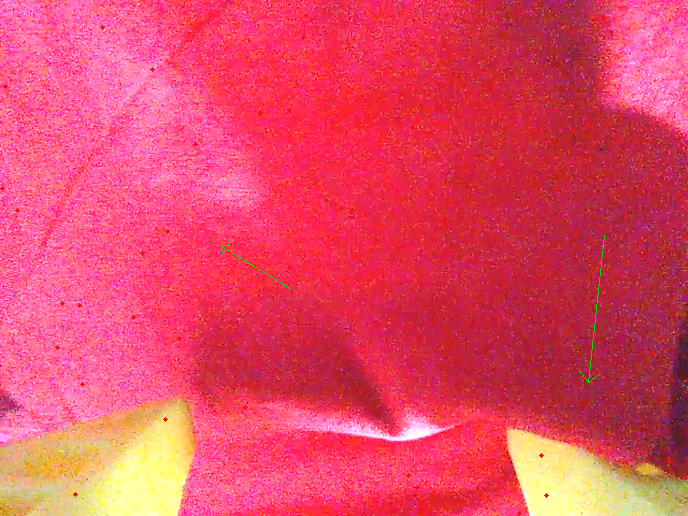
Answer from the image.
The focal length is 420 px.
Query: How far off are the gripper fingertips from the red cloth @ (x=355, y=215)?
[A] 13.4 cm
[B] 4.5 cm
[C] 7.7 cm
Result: [B] 4.5 cm
